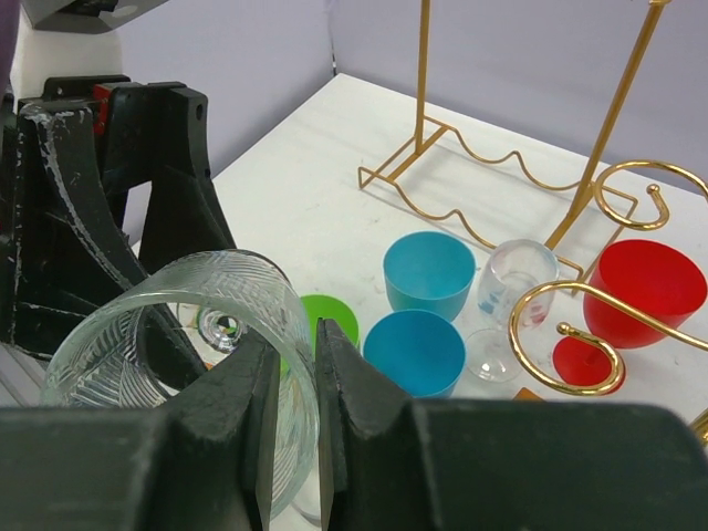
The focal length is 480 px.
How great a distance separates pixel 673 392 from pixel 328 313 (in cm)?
38.8

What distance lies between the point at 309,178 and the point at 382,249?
19.3cm

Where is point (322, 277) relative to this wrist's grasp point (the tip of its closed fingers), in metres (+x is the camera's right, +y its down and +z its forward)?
(-0.027, -0.002, 0.518)

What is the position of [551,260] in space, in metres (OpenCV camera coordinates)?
(0.173, -0.004, 0.441)

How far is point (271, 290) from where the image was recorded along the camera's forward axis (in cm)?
14.9

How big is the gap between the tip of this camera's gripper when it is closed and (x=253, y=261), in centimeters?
3.3

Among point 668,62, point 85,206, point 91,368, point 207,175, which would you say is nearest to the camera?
point 91,368

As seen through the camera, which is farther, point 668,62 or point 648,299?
point 668,62

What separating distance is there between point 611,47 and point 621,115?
100mm

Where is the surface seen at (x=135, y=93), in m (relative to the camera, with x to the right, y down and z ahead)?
(-0.093, -0.073, 0.194)

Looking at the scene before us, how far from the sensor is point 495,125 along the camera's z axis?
83.3cm

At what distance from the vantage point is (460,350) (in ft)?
1.36

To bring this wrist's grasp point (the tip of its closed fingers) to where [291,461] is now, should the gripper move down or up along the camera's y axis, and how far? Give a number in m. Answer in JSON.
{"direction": "down", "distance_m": 0.035}

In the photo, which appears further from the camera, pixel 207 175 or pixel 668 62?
pixel 668 62

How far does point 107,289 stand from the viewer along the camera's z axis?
172 mm

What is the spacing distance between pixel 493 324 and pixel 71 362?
548mm

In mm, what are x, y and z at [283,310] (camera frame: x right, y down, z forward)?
(-21, 13, 139)

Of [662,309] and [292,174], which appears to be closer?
[662,309]

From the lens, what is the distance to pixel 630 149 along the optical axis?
2.418 ft

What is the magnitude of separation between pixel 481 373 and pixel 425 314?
179 millimetres

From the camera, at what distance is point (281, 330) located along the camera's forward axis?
0.12m

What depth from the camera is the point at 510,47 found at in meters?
0.73

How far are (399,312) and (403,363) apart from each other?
0.05 m

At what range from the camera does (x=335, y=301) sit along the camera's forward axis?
1.463 feet

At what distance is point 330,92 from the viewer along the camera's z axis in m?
0.93

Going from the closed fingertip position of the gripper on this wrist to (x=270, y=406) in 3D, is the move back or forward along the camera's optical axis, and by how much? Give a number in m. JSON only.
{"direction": "back", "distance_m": 0.052}

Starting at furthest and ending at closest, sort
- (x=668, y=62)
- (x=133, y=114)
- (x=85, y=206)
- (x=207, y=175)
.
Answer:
(x=668, y=62) → (x=207, y=175) → (x=133, y=114) → (x=85, y=206)
